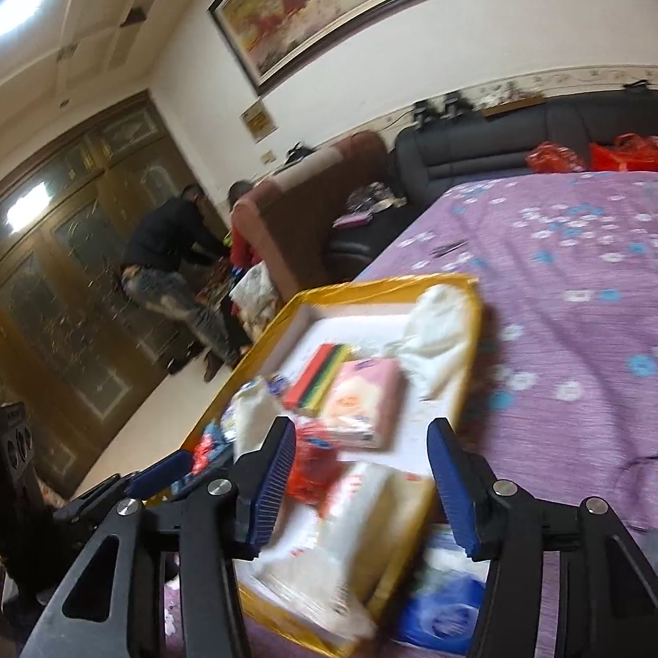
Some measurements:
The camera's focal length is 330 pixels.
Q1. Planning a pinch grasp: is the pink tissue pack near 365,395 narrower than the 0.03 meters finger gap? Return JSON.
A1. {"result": false}

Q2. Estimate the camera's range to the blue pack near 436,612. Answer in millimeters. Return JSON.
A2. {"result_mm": 116}

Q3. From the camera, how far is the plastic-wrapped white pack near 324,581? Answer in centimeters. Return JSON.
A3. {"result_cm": 12.0}

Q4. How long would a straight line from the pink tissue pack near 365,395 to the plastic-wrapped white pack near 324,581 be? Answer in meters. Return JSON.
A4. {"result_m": 0.149}

